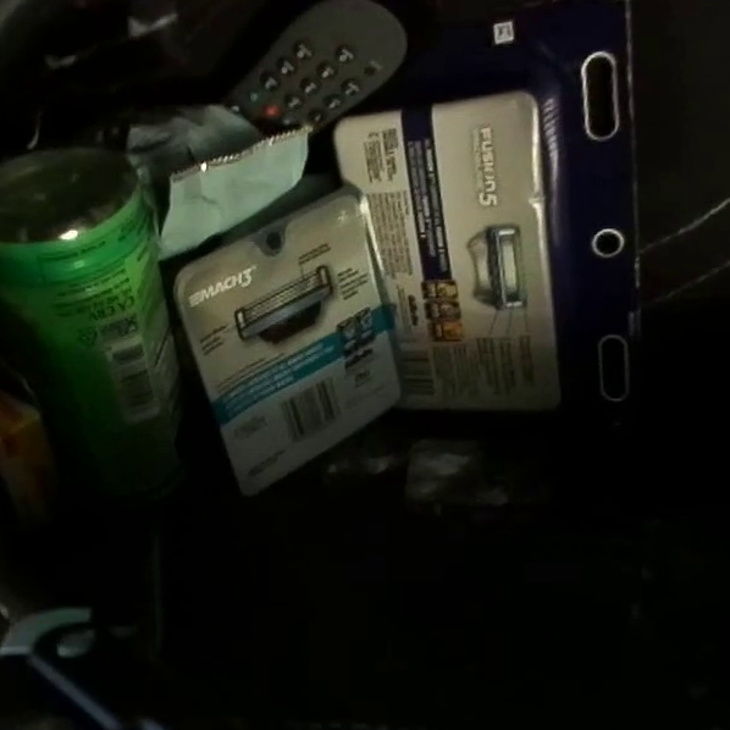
Looking at the green canister, how wide is it, in centimeters? A rough figure will do.
Answer: A grasp on the green canister requires a jaw opening of about 7 centimetres.
Determine the distance from the grey remote near column 322, row 62 to the green canister near column 84, row 338. In centimeters, please. A rough figure will do.
Answer: A straight line from the grey remote to the green canister would be 15 centimetres long.
Can u tell how long the green canister is
In centimeters, please. A rough figure will do.
Answer: The estimated length of the green canister is 15 centimetres.
Estimate depth: the grey remote. In centimeters, please. A rough figure will do.
Answer: The depth of the grey remote is 36 centimetres.
